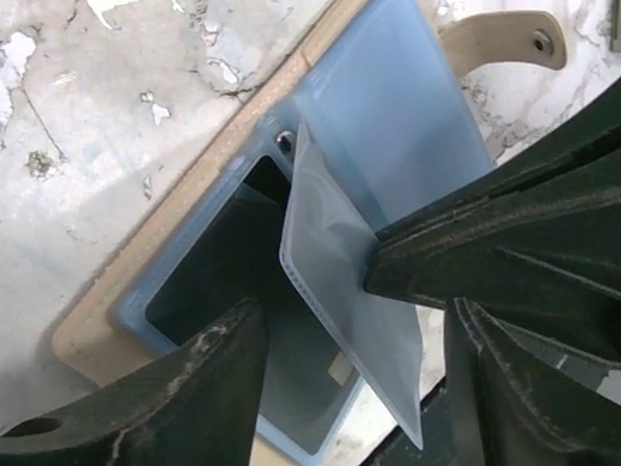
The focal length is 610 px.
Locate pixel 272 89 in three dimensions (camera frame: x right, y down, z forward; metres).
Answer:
(-0.010, -0.041, 0.176)

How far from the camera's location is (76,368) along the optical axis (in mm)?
150

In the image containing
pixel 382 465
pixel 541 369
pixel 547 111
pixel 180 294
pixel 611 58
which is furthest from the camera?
pixel 611 58

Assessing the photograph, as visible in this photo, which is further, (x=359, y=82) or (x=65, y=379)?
(x=359, y=82)

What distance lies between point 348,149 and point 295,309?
52 millimetres

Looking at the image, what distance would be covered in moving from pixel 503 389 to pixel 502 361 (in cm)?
1.1

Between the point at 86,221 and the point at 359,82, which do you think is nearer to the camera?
the point at 86,221

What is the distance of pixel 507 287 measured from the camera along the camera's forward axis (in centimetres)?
16.5

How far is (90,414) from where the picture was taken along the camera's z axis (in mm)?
82

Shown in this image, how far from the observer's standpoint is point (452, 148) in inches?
8.91

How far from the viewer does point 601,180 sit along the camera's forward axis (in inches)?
5.49

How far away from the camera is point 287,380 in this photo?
19.4cm

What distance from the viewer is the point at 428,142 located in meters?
0.216

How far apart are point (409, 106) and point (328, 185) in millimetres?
61

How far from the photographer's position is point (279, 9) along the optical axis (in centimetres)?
17.5

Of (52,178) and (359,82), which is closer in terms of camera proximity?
(52,178)

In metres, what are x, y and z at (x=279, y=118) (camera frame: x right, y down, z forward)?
(-0.008, -0.033, 0.178)

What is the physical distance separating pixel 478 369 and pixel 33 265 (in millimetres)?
97

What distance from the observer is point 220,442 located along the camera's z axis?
10.3cm

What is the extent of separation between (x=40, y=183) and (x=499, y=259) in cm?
11.1

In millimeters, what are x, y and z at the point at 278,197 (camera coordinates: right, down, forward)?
(-9, -10, 181)

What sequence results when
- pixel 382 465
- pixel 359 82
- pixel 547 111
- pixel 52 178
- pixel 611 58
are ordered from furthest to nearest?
pixel 611 58 > pixel 547 111 > pixel 382 465 > pixel 359 82 > pixel 52 178

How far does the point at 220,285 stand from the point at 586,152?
10.4 centimetres
